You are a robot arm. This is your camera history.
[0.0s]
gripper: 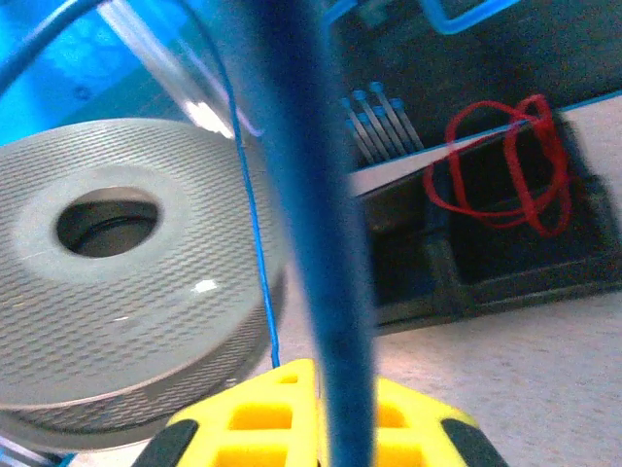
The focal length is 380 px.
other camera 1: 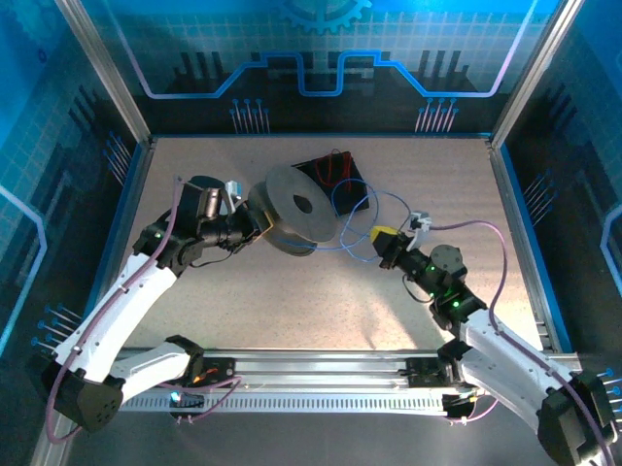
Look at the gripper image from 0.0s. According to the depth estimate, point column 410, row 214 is 0.466 meters from the camera.
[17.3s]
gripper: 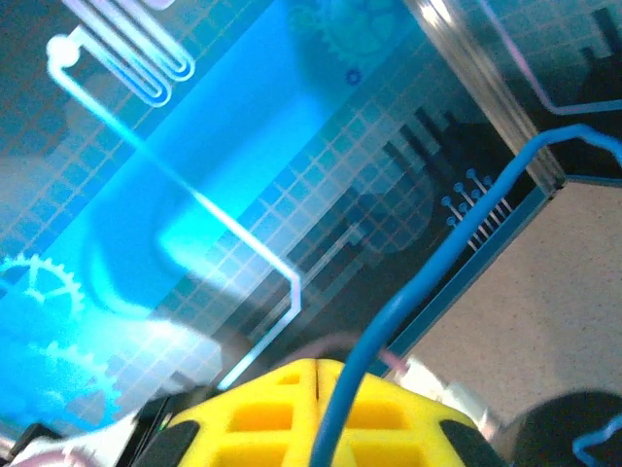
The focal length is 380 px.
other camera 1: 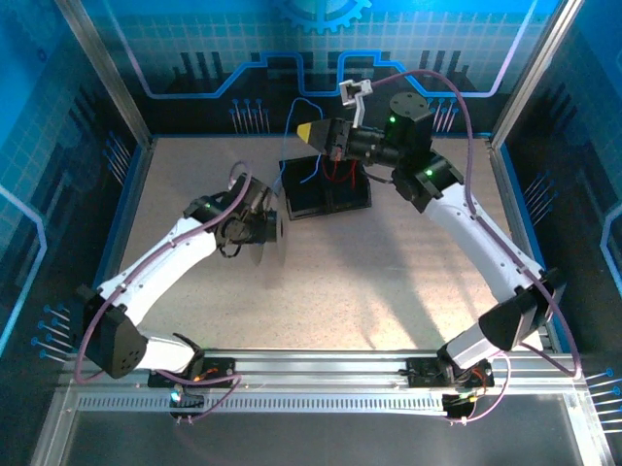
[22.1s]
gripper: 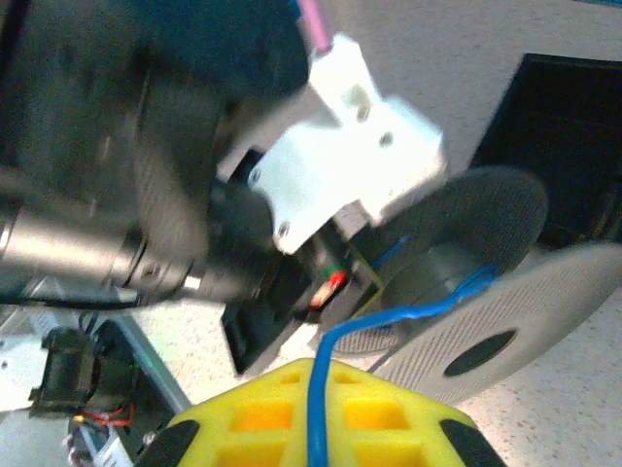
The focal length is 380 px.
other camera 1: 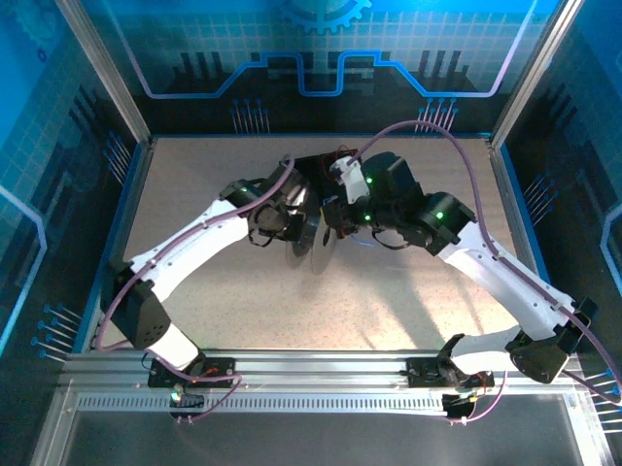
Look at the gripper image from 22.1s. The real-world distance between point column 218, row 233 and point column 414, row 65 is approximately 0.499 meters.
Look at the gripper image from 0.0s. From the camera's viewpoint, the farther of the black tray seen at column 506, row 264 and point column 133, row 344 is the black tray seen at column 506, row 264.
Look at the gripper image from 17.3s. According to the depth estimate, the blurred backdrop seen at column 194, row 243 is 0.650 meters from the camera.
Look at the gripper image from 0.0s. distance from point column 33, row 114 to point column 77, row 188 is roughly 0.620 meters
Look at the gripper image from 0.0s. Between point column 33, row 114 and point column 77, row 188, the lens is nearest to point column 77, row 188.
